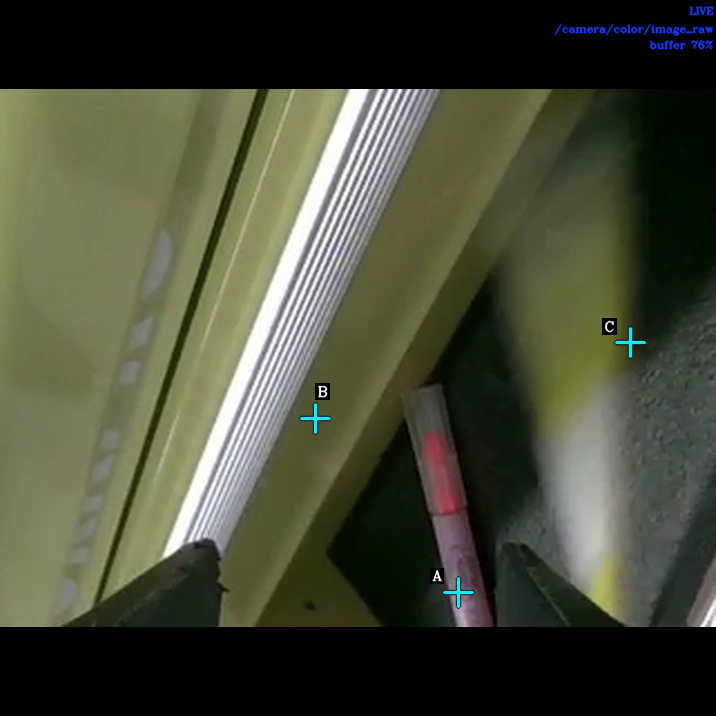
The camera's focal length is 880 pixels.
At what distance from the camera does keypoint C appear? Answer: I'd say 22.5cm.
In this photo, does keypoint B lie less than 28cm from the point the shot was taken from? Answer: yep
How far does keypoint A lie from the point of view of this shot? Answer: Somewhere near 26.3cm.
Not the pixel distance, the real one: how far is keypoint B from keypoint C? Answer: Straight line: 8.9cm.
